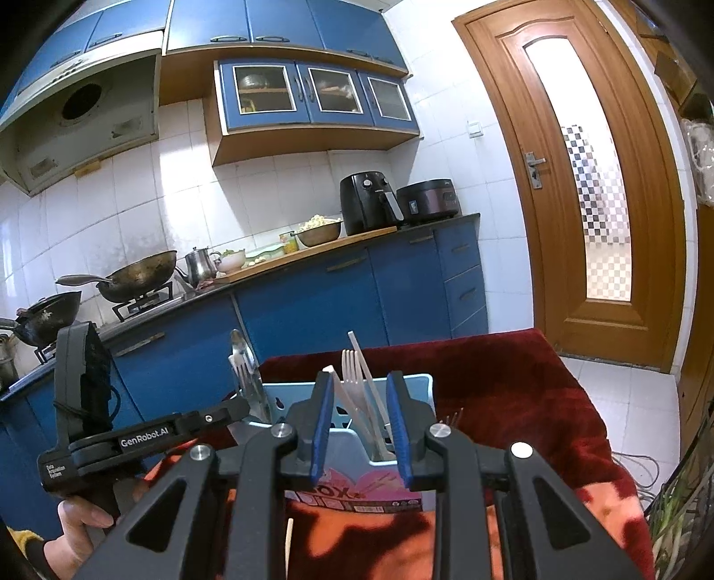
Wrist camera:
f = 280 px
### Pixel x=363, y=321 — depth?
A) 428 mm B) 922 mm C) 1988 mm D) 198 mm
B

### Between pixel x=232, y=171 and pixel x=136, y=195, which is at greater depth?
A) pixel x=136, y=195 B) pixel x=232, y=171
B

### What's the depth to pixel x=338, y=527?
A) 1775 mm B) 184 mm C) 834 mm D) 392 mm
B

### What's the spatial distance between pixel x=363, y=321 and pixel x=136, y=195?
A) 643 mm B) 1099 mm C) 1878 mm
B

